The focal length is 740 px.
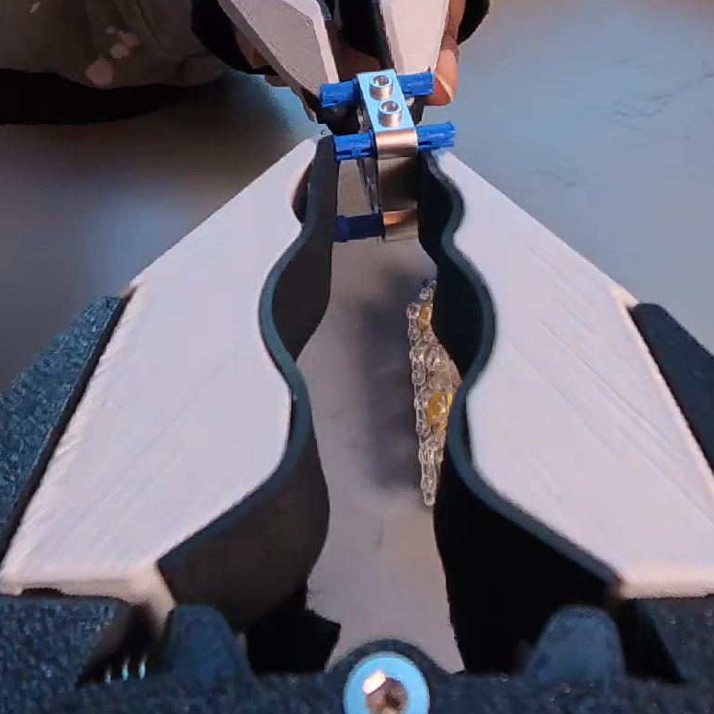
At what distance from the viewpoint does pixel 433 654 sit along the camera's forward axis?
19.0 centimetres

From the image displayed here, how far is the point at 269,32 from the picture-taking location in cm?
16.3

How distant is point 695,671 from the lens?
0.061 metres

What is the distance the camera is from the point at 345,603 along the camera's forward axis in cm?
20.0

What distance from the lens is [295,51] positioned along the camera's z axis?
0.159 metres

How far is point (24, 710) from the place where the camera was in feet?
0.201

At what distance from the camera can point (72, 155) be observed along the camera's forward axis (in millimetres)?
339
